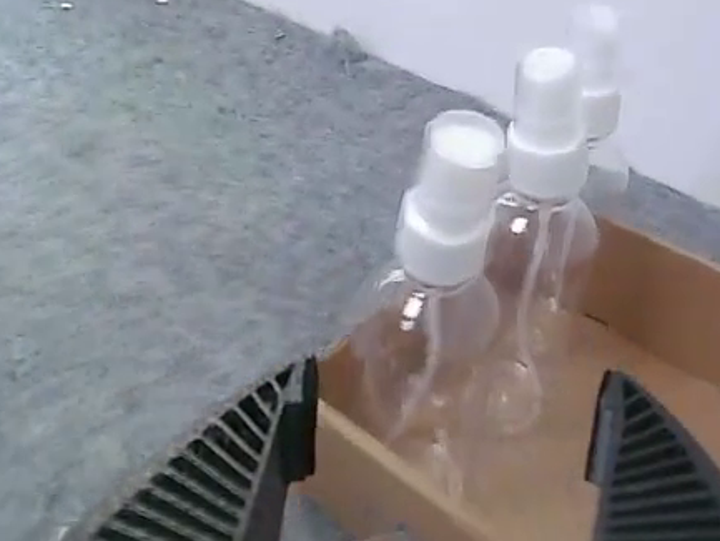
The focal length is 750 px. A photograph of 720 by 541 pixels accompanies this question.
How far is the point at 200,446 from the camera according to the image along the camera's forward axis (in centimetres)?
9.6

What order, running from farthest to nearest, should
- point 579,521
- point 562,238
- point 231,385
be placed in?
point 231,385
point 579,521
point 562,238

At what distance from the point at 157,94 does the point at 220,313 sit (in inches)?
7.51

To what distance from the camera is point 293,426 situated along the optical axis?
4.28 inches

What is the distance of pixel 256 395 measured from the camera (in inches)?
4.32

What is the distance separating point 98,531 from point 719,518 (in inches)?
2.74

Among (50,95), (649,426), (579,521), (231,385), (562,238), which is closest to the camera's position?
(649,426)

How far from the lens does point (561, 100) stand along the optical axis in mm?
193

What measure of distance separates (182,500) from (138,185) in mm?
318

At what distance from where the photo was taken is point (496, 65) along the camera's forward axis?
443 mm

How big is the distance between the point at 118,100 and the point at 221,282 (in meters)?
0.172

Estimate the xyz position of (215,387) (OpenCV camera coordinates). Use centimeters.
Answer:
(-5.5, 4.4, 29.2)

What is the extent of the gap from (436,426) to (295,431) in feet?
0.593

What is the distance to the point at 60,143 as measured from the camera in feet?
1.336

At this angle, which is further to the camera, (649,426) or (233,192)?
(233,192)

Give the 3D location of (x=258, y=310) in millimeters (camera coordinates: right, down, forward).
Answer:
(-43, 17, 323)

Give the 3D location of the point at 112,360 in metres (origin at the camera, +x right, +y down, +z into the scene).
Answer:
(-0.096, 0.035, 0.300)

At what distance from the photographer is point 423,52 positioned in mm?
474

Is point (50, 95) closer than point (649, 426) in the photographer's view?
No

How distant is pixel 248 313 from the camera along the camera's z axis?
0.321 m

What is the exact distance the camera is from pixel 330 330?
316 millimetres

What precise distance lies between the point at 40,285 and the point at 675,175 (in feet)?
1.066

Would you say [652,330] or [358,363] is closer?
[358,363]
